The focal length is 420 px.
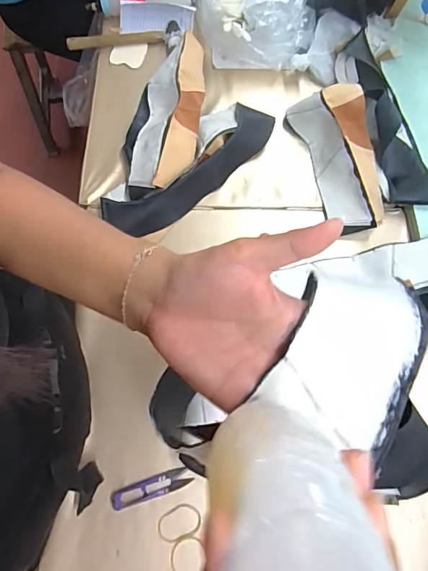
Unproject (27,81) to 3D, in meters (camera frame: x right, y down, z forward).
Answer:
(-0.546, -0.603, 1.105)

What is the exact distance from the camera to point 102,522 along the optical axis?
24.15 inches

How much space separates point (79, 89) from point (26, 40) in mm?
191

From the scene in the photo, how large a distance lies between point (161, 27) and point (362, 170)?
483mm

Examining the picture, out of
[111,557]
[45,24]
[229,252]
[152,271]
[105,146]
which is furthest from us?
[45,24]

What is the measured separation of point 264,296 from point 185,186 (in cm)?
43.9

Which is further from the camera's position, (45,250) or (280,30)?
(280,30)

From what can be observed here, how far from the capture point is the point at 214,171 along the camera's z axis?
2.205ft

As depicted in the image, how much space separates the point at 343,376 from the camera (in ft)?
0.88

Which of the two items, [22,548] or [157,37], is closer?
[22,548]

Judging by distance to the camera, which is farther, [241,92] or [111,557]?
[241,92]

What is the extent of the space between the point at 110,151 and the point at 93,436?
0.43 m

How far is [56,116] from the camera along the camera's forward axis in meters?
1.41

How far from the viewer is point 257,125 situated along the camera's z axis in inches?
25.89

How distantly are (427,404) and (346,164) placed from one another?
350 millimetres

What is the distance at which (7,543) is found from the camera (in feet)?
1.40

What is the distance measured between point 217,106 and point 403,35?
0.40 meters

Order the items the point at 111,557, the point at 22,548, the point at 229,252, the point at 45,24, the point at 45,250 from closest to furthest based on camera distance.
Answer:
the point at 229,252 < the point at 45,250 < the point at 22,548 < the point at 111,557 < the point at 45,24

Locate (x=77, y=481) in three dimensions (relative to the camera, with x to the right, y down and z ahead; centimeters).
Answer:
(-13.6, 17.8, 48.0)

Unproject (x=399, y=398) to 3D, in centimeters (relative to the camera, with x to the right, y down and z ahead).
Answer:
(10.8, 5.8, 27.5)

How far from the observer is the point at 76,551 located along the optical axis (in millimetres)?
607

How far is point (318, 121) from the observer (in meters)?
0.66

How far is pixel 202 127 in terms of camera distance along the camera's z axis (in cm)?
66.9
